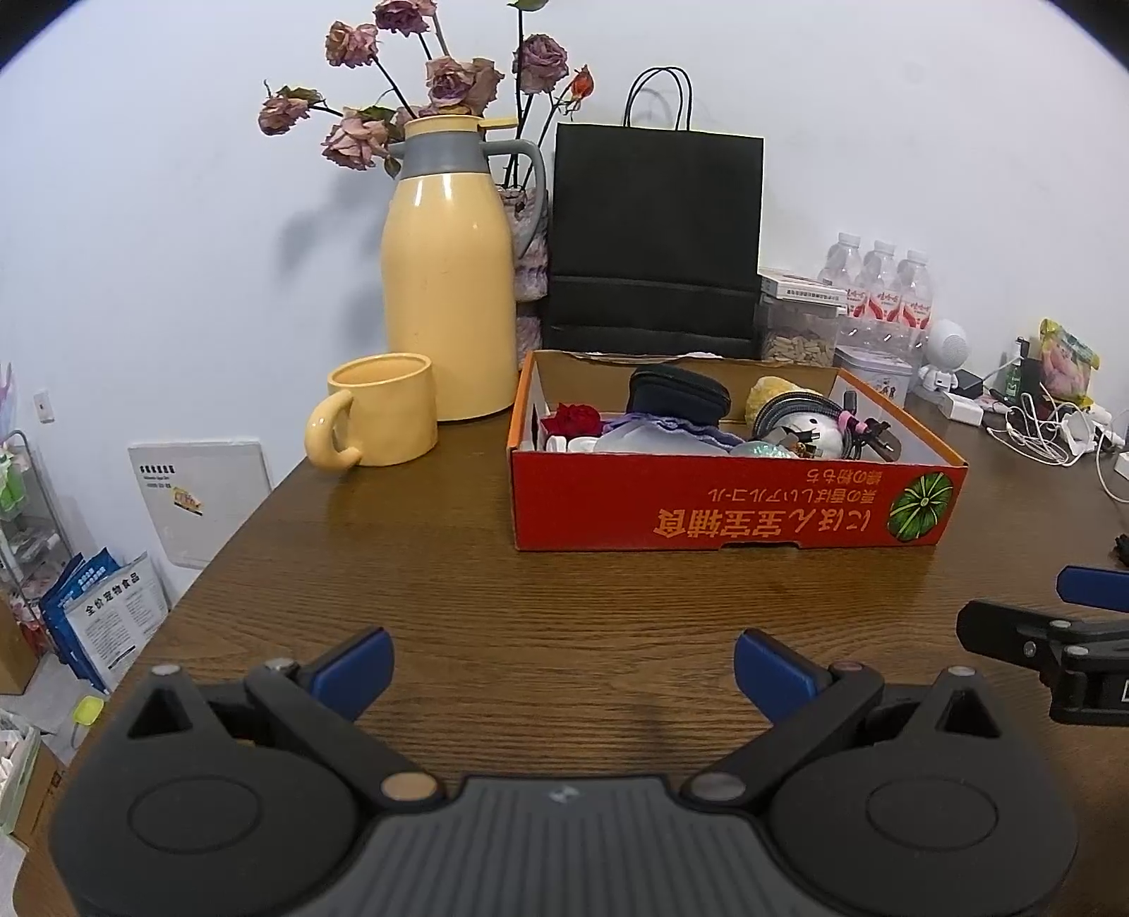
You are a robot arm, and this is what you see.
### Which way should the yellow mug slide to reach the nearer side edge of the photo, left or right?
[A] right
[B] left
B

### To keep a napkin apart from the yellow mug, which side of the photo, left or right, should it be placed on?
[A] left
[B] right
B

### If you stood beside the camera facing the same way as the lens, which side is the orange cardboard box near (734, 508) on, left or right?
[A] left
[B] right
B

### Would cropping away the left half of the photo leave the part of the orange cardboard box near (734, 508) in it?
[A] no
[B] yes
B

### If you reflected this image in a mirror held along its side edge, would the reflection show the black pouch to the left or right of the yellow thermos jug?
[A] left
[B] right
A

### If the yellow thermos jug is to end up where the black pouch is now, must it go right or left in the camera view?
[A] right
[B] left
A

